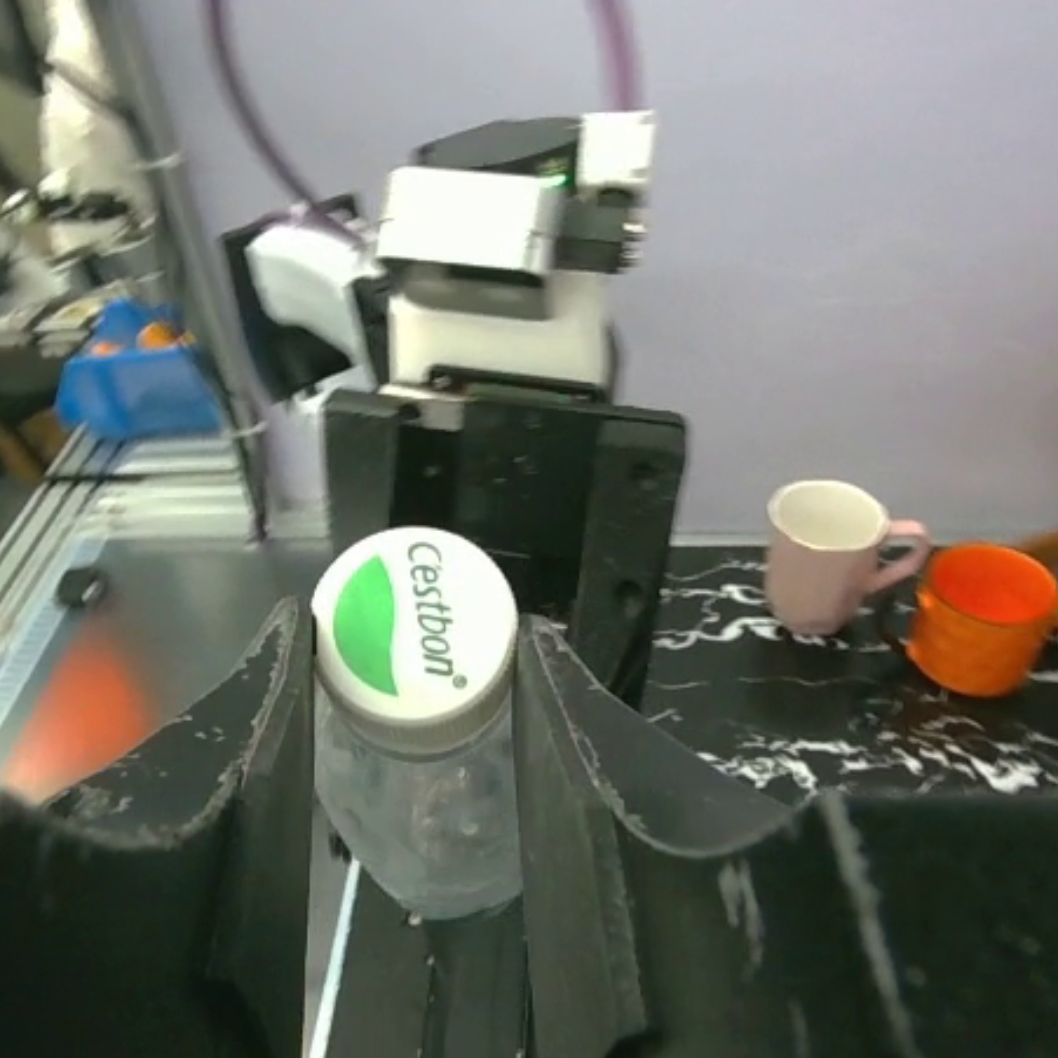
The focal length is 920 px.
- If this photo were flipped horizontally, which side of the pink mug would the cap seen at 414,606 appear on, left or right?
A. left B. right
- B
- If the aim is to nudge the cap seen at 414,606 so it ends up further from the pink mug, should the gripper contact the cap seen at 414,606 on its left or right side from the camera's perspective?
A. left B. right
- B
